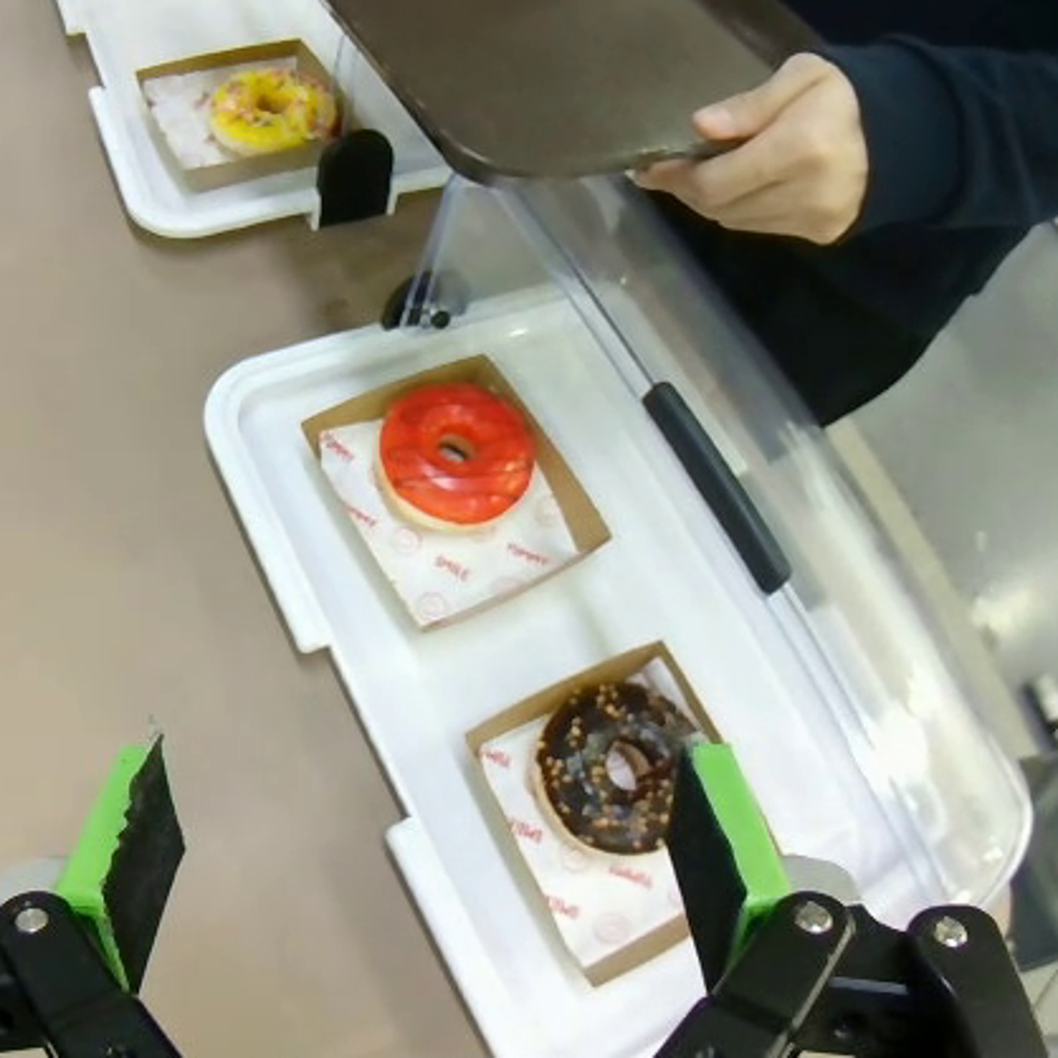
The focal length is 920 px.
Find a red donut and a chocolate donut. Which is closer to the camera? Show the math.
Red donut: at (456, 446), depth ≈ 52.3 cm
Chocolate donut: at (623, 720), depth ≈ 45.6 cm
Compare the depths: 45.6 < 52.3
Closer: chocolate donut
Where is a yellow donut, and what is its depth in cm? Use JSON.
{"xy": [264, 110], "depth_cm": 64.3}
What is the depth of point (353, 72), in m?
0.712
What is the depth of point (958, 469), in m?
1.818
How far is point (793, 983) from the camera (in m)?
0.079
